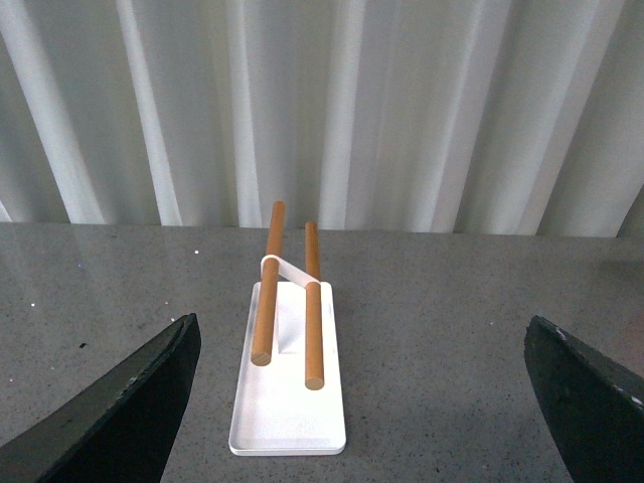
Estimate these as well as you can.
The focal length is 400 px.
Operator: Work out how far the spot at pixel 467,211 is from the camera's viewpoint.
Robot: 76.0 cm
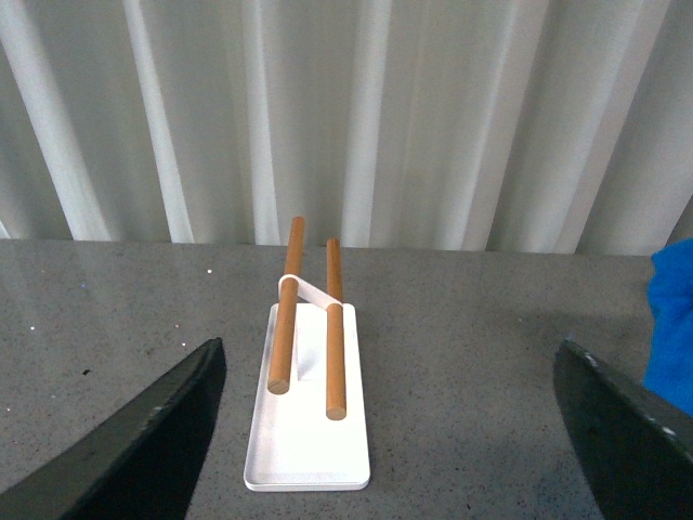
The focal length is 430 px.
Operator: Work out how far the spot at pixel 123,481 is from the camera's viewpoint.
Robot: 6.2 cm
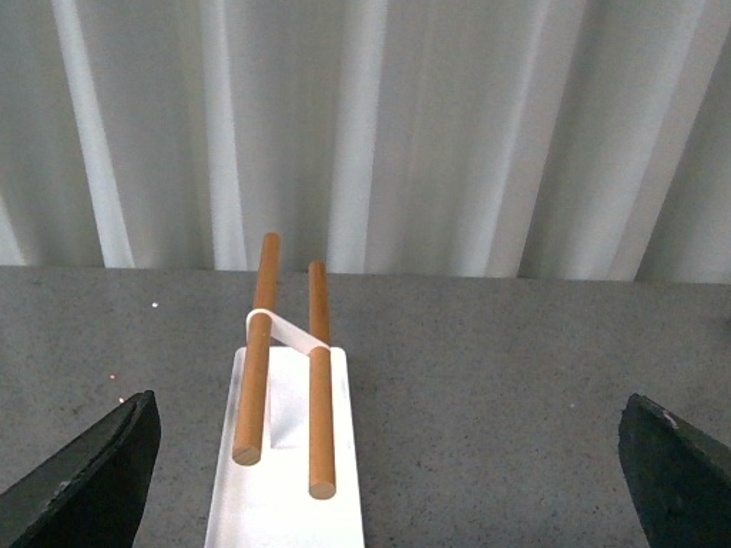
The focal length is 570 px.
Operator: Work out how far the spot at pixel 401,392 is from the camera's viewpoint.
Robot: 53.3 cm
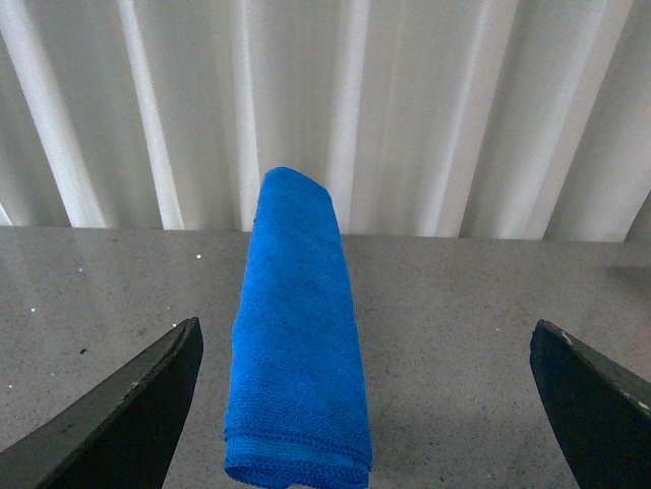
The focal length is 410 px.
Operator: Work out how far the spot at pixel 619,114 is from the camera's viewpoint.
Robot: 63.5 cm
